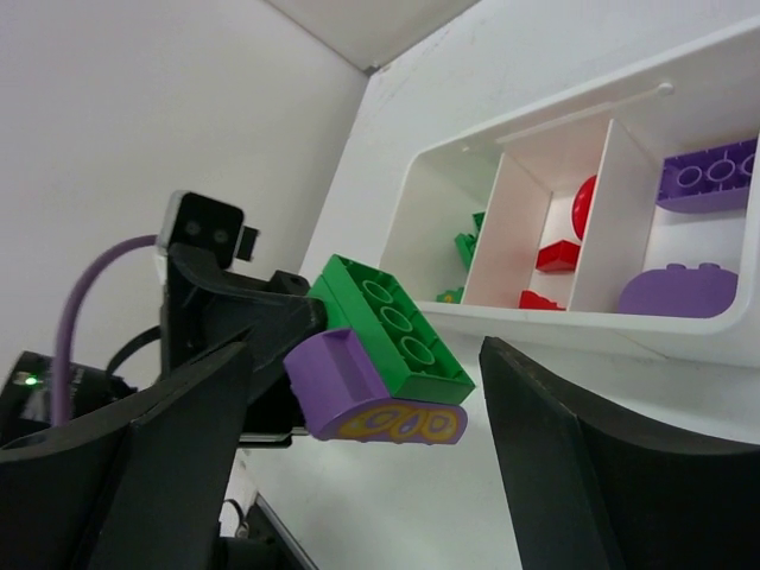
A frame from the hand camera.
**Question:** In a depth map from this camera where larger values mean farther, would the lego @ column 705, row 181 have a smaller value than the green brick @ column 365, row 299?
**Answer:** no

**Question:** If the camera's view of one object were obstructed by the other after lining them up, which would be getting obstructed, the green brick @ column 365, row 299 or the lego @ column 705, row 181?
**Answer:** the lego

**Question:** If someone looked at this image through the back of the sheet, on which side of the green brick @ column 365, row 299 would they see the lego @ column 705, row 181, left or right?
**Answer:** left

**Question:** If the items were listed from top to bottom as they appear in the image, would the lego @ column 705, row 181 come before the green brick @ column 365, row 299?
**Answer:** yes

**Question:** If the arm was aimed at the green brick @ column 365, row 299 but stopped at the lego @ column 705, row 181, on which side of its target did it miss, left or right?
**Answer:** right

